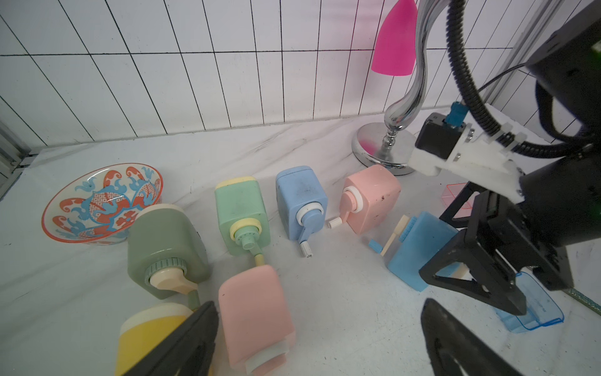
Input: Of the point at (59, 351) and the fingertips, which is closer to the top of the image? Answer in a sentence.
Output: The fingertips are closer to the top edge than the point at (59, 351).
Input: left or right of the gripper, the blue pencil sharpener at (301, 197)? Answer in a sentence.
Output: Relative to the gripper, the blue pencil sharpener at (301, 197) is on the left.
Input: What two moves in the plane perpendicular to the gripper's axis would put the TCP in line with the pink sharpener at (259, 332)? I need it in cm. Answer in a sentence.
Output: The sideways and vertical offset from the gripper's axis to the pink sharpener at (259, 332) is 4.0 centimetres left and 7.9 centimetres down.
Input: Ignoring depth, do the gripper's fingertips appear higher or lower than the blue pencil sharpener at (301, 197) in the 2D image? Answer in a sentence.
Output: In the 2D image, the gripper's fingertips appear lower than the blue pencil sharpener at (301, 197).
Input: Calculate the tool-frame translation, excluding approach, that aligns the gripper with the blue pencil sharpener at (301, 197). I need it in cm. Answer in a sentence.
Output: The sideways and vertical offset from the gripper's axis to the blue pencil sharpener at (301, 197) is 1.1 centimetres left and 3.4 centimetres down.
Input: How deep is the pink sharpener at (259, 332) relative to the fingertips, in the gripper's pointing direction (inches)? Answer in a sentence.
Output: The gripper's remaining advance to be level with the pink sharpener at (259, 332) is 1.4 inches.
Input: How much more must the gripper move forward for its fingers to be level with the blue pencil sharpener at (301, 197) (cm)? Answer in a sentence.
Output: The approach depth from the fingertips to the blue pencil sharpener at (301, 197) is about 15.6 centimetres.
